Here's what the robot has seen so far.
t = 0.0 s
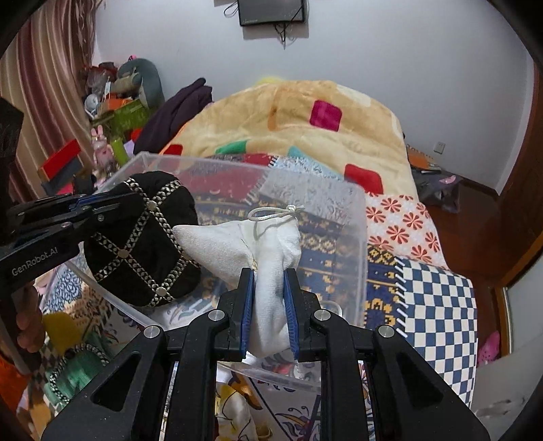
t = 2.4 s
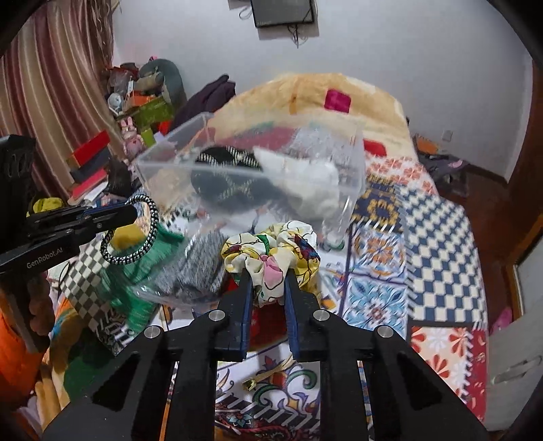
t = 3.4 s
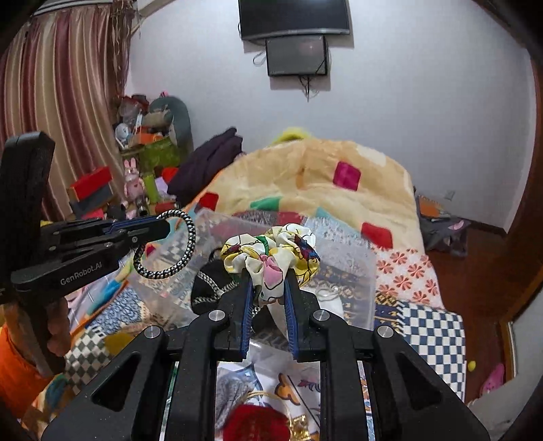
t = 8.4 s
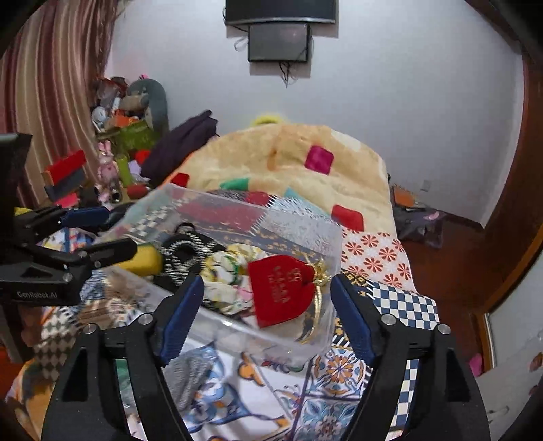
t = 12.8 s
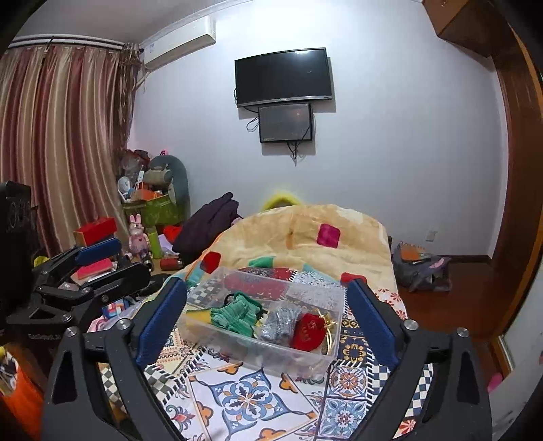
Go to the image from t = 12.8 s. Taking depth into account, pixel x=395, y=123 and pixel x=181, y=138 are 73 inches apart.
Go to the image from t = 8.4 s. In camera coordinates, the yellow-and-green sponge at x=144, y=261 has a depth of 8 inches.
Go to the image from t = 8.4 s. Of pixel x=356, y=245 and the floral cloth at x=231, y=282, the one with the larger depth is pixel x=356, y=245.
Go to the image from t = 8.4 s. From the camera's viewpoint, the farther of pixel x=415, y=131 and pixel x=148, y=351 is pixel x=415, y=131.
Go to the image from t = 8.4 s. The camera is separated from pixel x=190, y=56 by 46 inches.
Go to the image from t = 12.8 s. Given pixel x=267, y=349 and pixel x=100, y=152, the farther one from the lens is pixel x=100, y=152.
